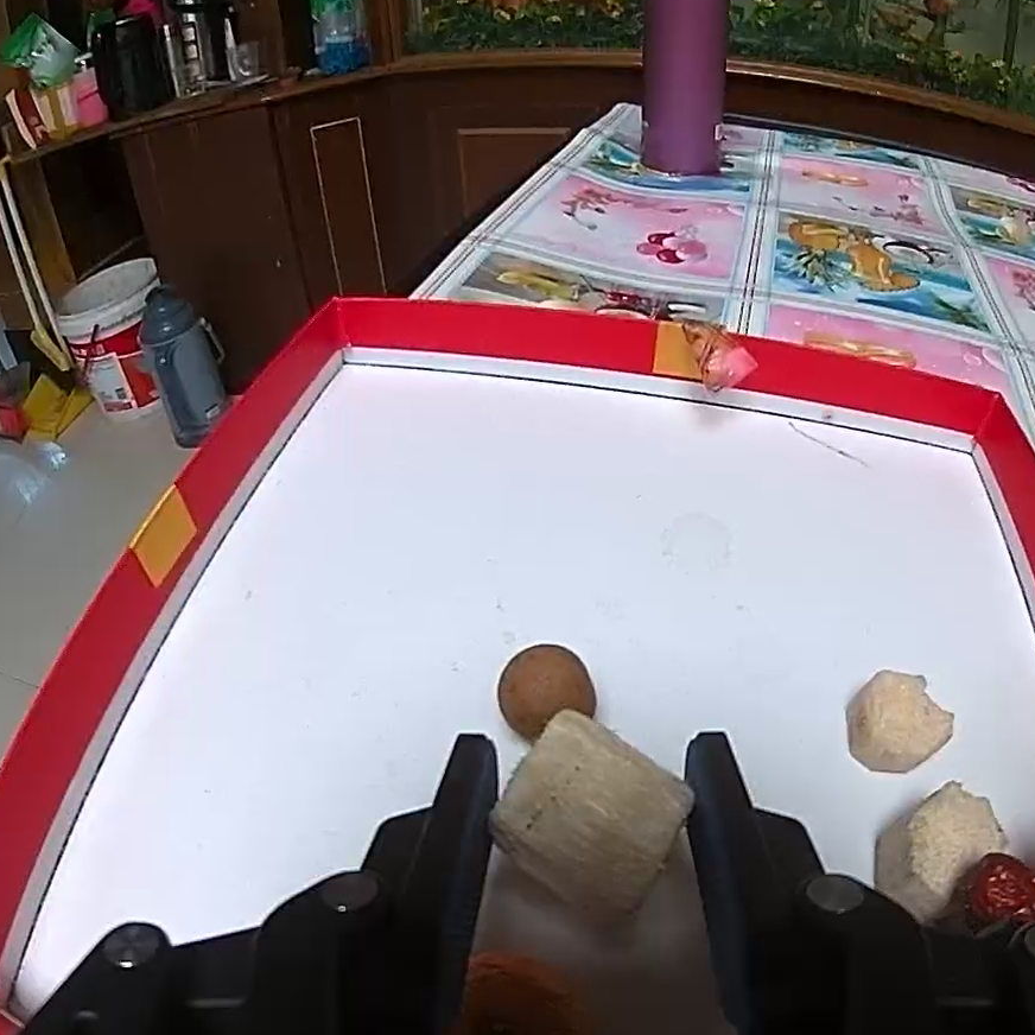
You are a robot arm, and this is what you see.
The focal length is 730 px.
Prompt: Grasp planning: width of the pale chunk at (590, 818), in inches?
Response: 1.0 inches

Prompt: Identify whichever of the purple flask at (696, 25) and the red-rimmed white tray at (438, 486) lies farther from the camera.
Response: the purple flask

